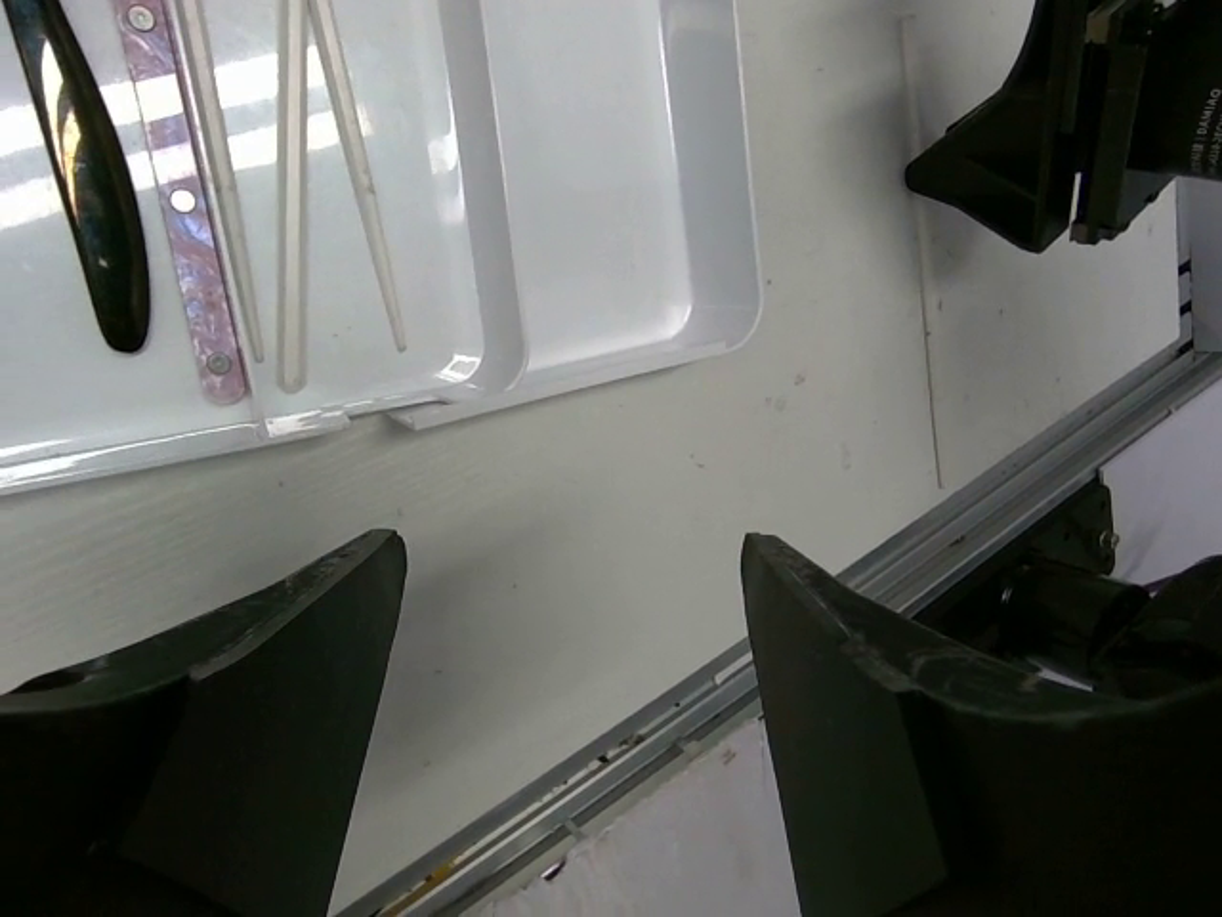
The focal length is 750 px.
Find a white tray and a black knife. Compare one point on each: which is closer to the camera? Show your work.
White tray: at (711, 193), depth ≈ 28.0 cm
Black knife: at (96, 182), depth ≈ 20.1 cm
Compare the depths: 20.1 < 28.0
Closer: black knife
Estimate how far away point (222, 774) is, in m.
0.081
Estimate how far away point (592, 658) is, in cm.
32.0
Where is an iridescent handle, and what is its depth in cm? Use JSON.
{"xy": [182, 211], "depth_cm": 21.1}
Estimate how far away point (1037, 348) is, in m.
0.430
